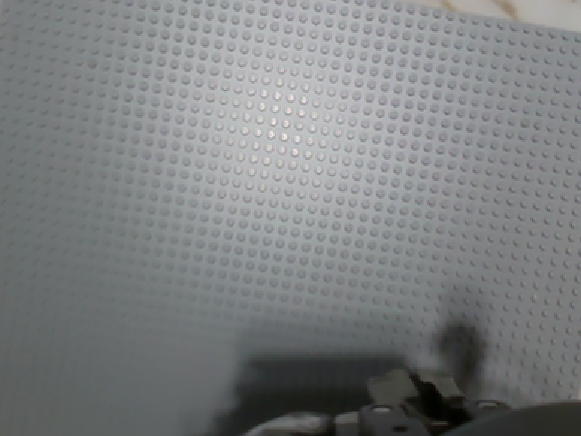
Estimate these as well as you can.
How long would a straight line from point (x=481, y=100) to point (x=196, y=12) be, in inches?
About 7.1 in.
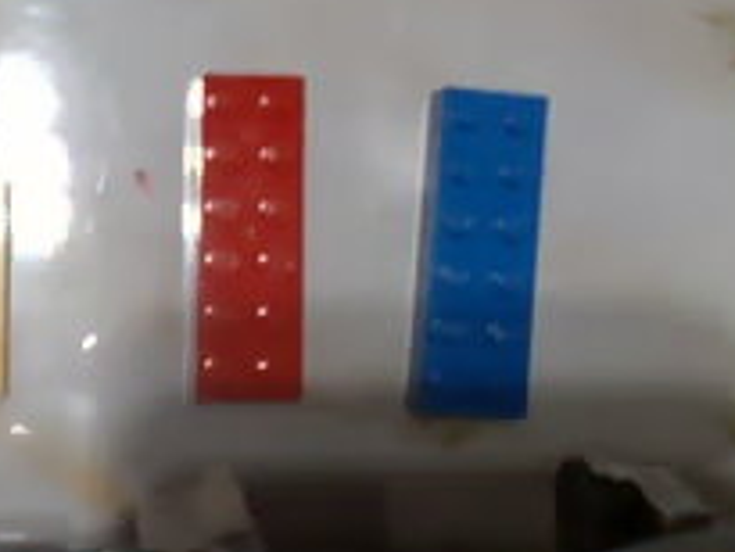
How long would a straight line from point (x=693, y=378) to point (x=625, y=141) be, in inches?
About 1.5 in.
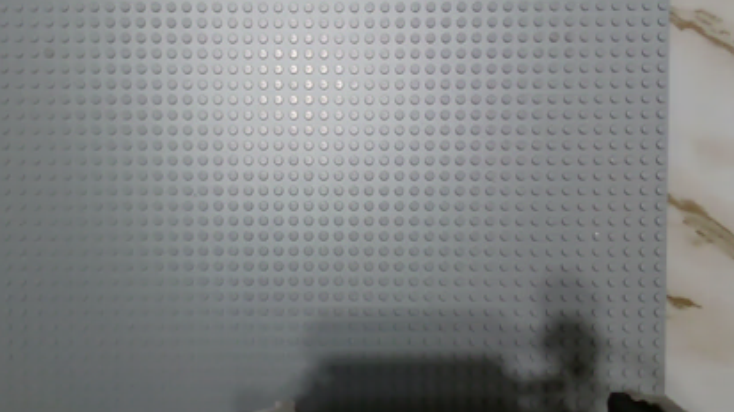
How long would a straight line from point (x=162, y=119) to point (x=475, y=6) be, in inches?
About 6.9 in.
